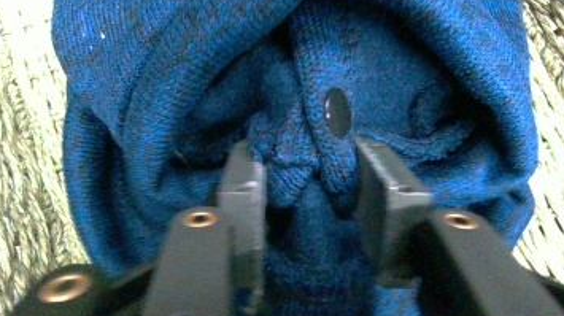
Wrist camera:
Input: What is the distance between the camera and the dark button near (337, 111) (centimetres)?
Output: 9
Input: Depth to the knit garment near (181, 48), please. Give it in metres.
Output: 0.08
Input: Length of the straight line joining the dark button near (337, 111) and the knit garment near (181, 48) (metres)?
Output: 0.04
